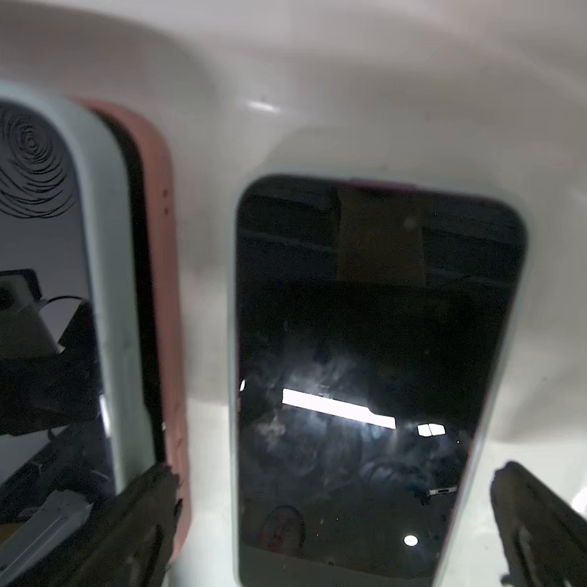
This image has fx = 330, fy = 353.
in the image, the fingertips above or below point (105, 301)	below
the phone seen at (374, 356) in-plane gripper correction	1.0 cm right, 2.9 cm up
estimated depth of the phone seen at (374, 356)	9.7 cm
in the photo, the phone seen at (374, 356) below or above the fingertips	above
